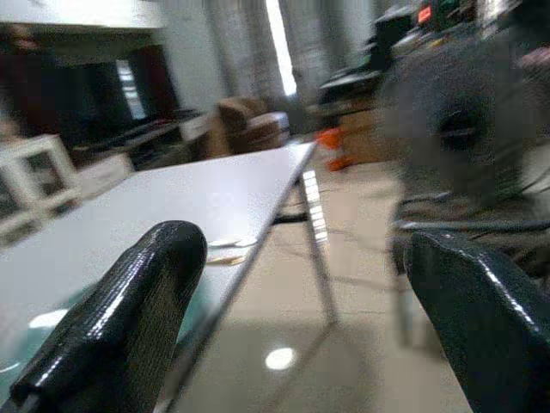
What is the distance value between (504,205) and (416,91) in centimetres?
39.3

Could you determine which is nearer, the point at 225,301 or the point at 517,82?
the point at 225,301

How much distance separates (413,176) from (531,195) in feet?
1.04

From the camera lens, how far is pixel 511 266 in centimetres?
7.2

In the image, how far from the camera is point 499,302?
0.217 feet

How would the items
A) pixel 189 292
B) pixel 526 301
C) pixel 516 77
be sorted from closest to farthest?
pixel 526 301
pixel 189 292
pixel 516 77

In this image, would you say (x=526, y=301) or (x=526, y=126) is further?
(x=526, y=126)

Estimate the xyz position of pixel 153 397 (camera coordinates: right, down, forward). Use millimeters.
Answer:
(-25, 39, 71)

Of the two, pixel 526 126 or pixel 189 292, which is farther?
pixel 526 126

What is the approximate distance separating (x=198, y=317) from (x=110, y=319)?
1.325ft

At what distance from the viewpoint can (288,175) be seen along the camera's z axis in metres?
0.84

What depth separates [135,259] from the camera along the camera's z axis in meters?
0.07

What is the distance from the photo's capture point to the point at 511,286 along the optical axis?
0.219 feet

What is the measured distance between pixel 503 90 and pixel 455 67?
127mm

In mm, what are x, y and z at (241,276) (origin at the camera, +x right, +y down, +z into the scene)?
(-53, 104, 516)

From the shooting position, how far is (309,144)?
40.44 inches

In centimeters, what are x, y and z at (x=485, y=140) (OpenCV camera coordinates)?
(52.4, -16.4, 88.0)

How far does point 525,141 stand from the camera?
2.862 feet

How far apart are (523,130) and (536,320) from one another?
1.00 metres

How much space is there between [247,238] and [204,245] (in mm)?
500

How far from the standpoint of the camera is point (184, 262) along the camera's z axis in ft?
0.29

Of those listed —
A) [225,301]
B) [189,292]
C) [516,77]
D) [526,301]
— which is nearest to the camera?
[526,301]

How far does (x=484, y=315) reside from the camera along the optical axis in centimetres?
7.0
